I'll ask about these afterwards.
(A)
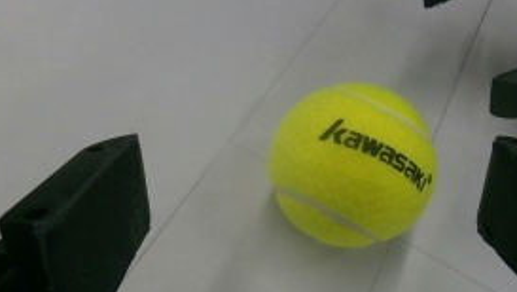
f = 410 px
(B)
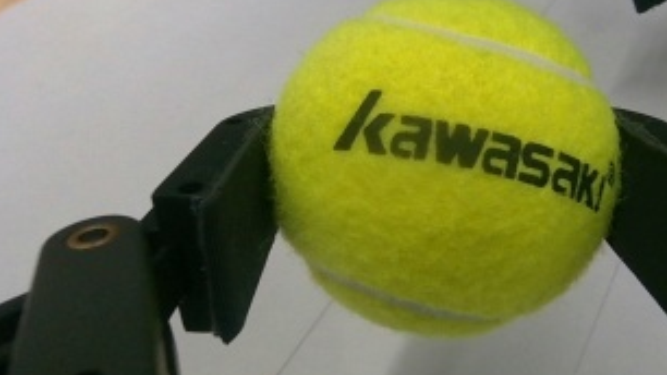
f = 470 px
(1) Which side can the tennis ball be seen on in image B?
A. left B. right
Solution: B.
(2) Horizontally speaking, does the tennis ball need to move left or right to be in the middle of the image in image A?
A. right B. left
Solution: B.
